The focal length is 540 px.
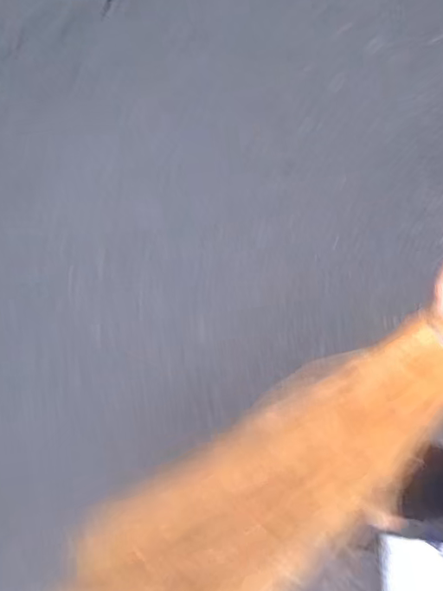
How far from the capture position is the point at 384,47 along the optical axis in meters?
1.524

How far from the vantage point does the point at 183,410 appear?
1.383m

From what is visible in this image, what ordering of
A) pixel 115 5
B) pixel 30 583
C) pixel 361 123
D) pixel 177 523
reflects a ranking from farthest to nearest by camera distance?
pixel 115 5
pixel 361 123
pixel 30 583
pixel 177 523

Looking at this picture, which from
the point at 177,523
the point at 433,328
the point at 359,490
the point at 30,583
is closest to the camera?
the point at 433,328

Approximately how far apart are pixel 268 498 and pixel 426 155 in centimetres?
113.4

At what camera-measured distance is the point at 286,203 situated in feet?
4.856

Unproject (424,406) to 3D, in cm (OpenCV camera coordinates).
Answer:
(18.9, 10.3, 47.4)

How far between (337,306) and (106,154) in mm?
807

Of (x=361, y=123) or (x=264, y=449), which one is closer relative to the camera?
(x=264, y=449)

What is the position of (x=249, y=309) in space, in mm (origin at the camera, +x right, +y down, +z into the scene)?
(78, 39, 1420)

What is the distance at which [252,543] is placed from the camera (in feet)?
1.949

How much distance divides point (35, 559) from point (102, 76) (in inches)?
53.00

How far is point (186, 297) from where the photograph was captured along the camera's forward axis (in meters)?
1.439

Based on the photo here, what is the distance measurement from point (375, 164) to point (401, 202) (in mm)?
141

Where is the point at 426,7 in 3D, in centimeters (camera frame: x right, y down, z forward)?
(58.1, -80.2, 153.1)

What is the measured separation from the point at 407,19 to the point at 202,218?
0.803 m

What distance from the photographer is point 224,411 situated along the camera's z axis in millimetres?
1370

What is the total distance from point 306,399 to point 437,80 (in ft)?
4.095

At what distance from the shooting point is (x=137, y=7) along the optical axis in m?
1.720

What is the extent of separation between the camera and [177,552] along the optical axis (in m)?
0.649

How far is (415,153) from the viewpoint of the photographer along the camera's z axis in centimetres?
141.8

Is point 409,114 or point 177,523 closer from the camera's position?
point 177,523

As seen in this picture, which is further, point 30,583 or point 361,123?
point 361,123
